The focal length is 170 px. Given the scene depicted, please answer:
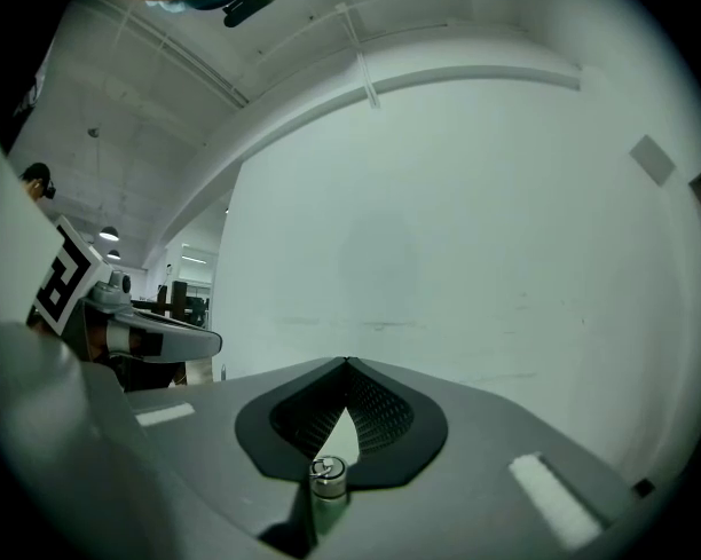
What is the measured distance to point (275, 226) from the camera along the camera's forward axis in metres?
0.714

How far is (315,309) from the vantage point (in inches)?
22.06

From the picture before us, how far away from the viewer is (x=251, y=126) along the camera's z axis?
110.7 cm

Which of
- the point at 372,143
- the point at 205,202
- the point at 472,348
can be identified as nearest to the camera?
the point at 472,348

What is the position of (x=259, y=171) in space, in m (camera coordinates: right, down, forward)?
(-0.567, -0.674, 0.892)

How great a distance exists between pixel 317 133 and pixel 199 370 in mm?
3587

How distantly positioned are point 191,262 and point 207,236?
854 millimetres

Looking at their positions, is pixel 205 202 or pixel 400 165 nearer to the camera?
pixel 400 165

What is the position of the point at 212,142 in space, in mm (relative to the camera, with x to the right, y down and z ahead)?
(-1776, -1753, 1488)

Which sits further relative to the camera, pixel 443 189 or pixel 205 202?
pixel 205 202

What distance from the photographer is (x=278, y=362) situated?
59.4 centimetres

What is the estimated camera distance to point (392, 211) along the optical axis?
504mm

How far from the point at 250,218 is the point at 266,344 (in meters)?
0.651

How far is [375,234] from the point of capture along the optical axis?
1.690 feet

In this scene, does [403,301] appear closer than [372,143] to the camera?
Yes

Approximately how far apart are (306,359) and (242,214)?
86.5 cm

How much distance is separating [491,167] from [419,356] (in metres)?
0.607

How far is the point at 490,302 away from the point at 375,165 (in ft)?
1.887

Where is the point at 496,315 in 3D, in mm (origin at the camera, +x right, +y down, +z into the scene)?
(361, 90, 351)

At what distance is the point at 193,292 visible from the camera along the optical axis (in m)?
4.169

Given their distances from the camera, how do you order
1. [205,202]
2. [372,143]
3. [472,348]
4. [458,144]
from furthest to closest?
[205,202], [372,143], [458,144], [472,348]

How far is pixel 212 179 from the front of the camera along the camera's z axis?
1195 millimetres

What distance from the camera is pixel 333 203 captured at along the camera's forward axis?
0.600 metres
